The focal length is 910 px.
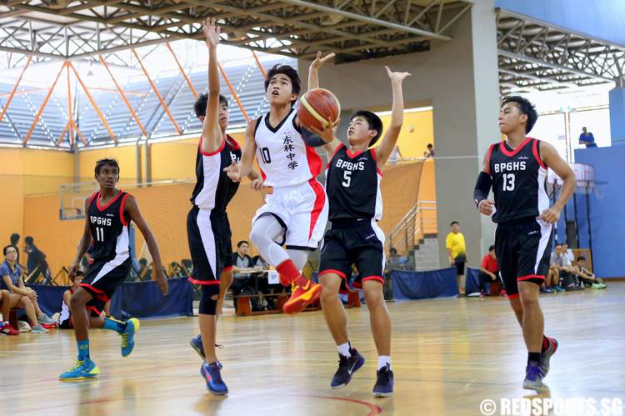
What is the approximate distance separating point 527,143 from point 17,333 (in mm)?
9671

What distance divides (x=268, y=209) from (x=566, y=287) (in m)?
19.4

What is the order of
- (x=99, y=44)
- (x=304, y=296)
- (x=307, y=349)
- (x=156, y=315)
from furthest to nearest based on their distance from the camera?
1. (x=99, y=44)
2. (x=156, y=315)
3. (x=307, y=349)
4. (x=304, y=296)

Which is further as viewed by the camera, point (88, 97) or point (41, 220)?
point (88, 97)

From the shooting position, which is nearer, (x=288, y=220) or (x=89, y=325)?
(x=288, y=220)

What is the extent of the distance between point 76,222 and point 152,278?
2.97 meters

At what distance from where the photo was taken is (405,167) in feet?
67.2

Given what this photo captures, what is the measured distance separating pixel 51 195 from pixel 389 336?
17.9 meters

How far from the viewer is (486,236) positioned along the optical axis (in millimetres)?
23797

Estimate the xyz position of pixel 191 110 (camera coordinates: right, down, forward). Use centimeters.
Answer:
(-510, -410, 3838)

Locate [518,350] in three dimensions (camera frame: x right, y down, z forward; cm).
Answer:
(178, 123, 789)

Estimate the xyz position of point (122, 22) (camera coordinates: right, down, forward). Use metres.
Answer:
(-4.67, -4.56, 22.38)

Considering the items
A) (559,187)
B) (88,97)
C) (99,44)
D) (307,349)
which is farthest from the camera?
(88,97)

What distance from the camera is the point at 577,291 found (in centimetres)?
2288

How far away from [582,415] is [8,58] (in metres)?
37.3

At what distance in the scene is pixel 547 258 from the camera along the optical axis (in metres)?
5.83

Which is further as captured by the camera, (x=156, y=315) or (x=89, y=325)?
(x=156, y=315)

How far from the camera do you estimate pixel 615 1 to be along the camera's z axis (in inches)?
1196

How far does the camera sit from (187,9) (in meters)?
22.6

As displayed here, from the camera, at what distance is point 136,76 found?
131 ft

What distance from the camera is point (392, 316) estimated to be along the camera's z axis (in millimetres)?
14805

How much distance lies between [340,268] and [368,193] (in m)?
0.53

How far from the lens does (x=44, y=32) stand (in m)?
35.3
